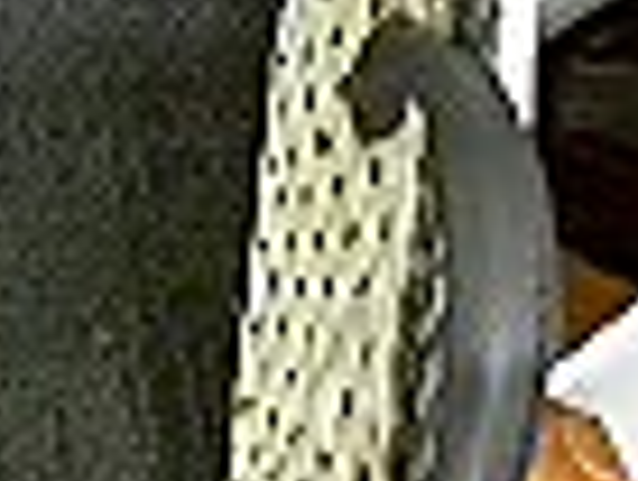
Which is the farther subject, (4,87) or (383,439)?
(4,87)

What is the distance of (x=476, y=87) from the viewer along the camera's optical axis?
0.134 m

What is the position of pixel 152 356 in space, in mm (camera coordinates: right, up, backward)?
(-62, -44, -310)

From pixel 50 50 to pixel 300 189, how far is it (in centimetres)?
11.3

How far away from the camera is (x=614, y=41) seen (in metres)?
0.293

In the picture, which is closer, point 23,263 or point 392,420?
point 392,420

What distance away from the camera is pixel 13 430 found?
11.61 inches

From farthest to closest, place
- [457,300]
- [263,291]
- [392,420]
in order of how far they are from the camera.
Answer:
1. [263,291]
2. [392,420]
3. [457,300]

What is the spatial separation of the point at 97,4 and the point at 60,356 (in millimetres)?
130

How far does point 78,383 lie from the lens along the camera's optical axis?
302mm

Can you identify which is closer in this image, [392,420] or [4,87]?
[392,420]

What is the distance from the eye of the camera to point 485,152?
0.397 ft

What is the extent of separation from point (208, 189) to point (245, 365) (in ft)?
0.225

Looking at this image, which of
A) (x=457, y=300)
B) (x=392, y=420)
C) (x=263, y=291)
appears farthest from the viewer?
(x=263, y=291)

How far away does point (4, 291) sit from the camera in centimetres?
29.7

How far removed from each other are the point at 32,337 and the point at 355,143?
14.9 centimetres

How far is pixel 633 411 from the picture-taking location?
182 mm

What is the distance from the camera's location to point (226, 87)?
324mm

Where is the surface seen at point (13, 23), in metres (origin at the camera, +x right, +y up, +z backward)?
(-0.110, 0.078, -0.305)

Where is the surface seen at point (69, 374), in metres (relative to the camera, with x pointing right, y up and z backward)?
(-0.091, -0.049, -0.301)

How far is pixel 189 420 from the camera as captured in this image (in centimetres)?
31.2

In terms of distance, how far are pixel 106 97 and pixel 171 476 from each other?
0.144 m

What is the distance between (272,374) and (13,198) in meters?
0.115
